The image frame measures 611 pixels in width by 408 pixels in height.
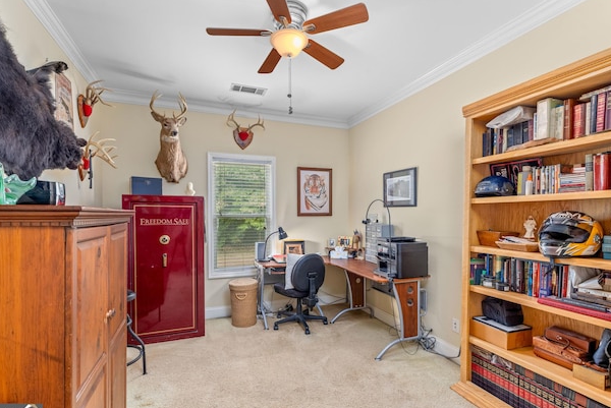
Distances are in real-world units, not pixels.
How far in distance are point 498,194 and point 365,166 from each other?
2.20m

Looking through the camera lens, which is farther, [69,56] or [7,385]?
[69,56]

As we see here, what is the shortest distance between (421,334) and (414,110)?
234 cm

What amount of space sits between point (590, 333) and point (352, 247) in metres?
2.64

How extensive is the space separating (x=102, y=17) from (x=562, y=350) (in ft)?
12.3

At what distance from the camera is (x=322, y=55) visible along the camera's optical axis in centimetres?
225

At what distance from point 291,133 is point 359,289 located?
92.1 inches

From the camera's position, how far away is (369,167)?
13.9ft

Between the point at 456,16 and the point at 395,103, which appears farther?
the point at 395,103

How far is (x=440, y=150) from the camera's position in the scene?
3053 mm

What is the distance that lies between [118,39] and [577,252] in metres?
3.49

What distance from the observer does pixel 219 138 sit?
4047 mm

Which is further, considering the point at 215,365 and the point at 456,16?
the point at 215,365

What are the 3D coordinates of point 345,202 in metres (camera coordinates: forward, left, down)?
(4.72, -0.61, -0.01)

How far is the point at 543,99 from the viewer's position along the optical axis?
2023 millimetres

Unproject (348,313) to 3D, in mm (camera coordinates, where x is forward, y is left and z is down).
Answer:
(4203, -583, 1484)

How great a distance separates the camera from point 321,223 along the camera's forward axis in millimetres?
4565

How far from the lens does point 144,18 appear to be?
2.25 meters

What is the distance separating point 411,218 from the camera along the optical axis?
3438mm

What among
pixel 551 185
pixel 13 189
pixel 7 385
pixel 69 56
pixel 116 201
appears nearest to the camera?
pixel 7 385

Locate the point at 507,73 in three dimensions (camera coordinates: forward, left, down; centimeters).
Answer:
(247, -158, -102)

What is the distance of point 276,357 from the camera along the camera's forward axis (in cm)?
293

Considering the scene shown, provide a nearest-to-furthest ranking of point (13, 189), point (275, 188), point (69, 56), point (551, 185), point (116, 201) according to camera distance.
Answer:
point (13, 189) < point (551, 185) < point (69, 56) < point (116, 201) < point (275, 188)
